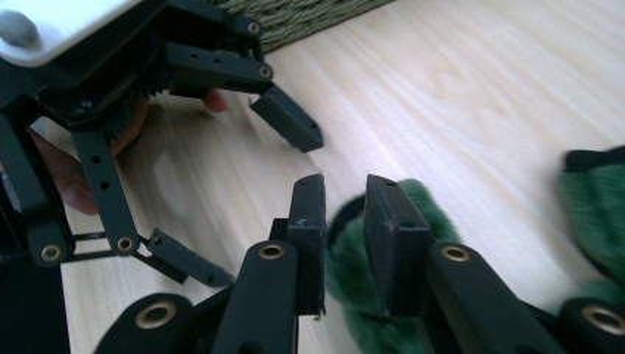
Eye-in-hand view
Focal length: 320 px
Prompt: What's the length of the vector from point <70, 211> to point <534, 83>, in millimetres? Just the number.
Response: 289

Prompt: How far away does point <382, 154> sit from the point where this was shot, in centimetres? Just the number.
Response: 18.3

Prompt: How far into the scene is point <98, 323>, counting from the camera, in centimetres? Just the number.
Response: 15.7

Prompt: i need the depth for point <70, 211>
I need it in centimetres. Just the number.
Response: 18.9

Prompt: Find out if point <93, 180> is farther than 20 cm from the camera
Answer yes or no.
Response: No

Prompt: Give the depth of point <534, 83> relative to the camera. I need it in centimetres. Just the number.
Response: 19.3

